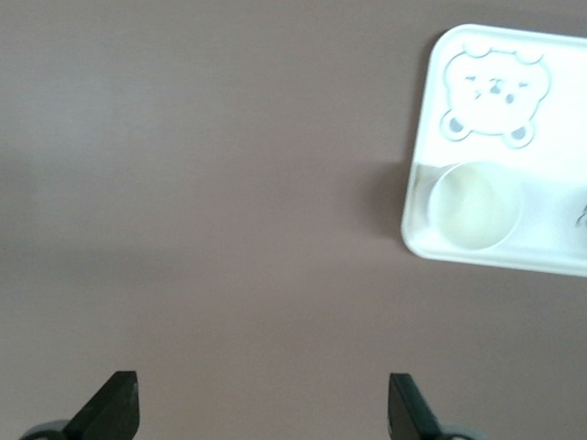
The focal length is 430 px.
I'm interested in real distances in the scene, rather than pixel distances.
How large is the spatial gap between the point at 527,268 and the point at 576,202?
81mm

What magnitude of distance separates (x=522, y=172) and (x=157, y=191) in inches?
14.36

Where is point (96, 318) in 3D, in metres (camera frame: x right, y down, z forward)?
(-0.212, 0.106, 0.450)

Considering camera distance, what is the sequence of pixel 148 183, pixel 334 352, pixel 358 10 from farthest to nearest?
pixel 334 352
pixel 148 183
pixel 358 10

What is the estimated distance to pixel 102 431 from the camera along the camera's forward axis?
0.12m

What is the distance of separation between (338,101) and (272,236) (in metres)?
0.15

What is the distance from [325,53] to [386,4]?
2.79 inches

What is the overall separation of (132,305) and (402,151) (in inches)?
12.66

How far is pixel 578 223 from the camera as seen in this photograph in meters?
0.43

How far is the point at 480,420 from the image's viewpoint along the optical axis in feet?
1.53

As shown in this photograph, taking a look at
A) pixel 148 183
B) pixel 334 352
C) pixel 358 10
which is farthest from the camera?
pixel 334 352

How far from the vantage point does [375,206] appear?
43.0 cm

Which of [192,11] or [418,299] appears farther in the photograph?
[418,299]

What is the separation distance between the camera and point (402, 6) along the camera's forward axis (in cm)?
40.1

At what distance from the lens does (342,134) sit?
419 mm

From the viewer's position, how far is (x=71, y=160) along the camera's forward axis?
1.391ft

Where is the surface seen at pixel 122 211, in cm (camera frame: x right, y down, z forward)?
(-17.5, -0.9, 43.2)

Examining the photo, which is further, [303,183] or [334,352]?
[334,352]

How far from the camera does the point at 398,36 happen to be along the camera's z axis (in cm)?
40.5

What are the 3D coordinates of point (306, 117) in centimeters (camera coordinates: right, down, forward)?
(1.3, -9.9, 41.7)

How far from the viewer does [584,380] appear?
0.46m

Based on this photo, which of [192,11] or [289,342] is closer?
[192,11]

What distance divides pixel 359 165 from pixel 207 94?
162mm
